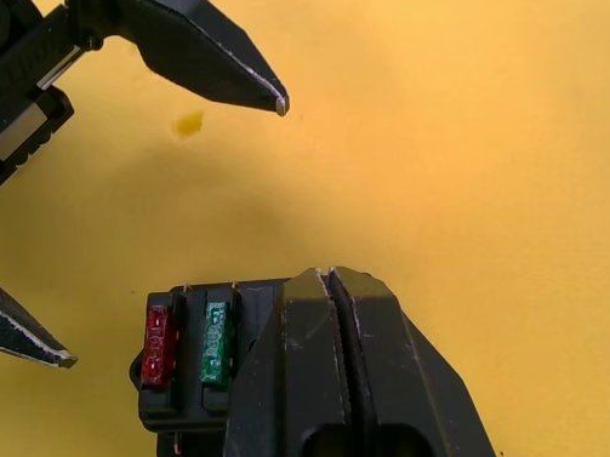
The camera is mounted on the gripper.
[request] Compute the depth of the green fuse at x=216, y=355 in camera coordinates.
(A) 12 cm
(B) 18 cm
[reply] A
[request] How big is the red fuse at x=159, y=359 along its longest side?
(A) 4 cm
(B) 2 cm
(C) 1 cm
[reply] B
